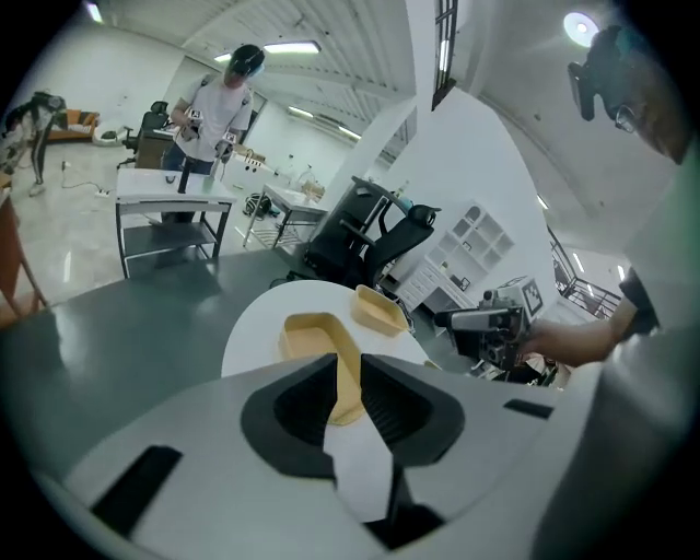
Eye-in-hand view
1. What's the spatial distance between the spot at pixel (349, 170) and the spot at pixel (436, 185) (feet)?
Just about 4.7 feet.
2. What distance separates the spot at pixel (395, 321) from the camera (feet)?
The camera is 1.5 feet from the spot at pixel (395, 321).
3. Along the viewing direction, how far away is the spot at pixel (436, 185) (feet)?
That's 7.1 feet.
